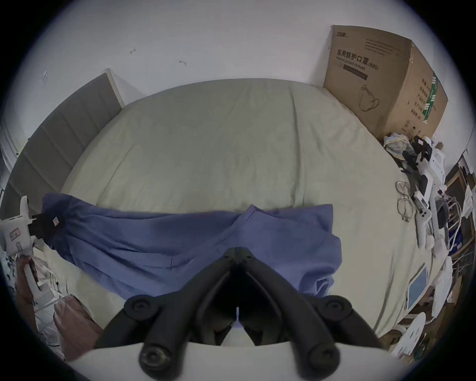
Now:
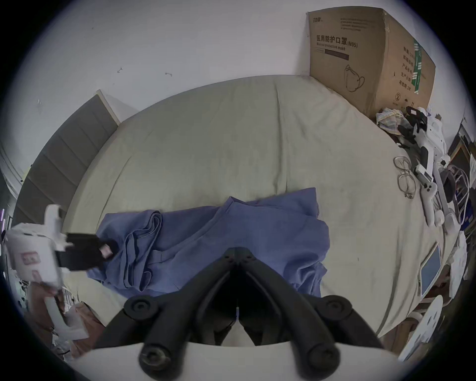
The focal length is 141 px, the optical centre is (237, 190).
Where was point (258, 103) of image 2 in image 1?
[275, 108]
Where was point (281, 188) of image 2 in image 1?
[298, 201]
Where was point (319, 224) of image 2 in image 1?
[335, 239]
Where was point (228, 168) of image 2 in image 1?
[245, 172]
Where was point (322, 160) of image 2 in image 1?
[335, 176]
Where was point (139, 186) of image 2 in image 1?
[144, 177]
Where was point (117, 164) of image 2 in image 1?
[119, 149]
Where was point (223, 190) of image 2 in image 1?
[240, 195]
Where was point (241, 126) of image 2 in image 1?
[259, 130]
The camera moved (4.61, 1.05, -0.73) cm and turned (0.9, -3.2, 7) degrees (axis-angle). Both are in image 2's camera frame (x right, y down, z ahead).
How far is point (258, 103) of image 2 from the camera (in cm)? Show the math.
Match in image 1: (275, 108)
Lens distortion: too large to triangulate
Depth by eye ≈ 42.9 cm
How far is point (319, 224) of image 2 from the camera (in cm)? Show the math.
Match in image 1: (335, 239)
Lens distortion: too large to triangulate
Depth by eye ≈ 17.0 cm
